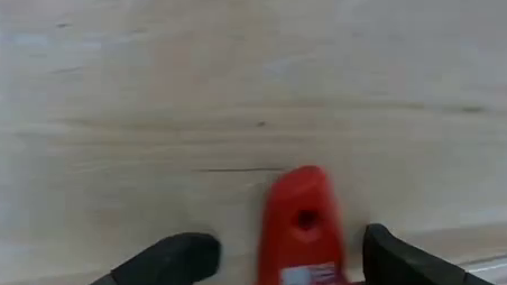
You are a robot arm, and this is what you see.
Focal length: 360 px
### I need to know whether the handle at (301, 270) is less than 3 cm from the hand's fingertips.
Yes

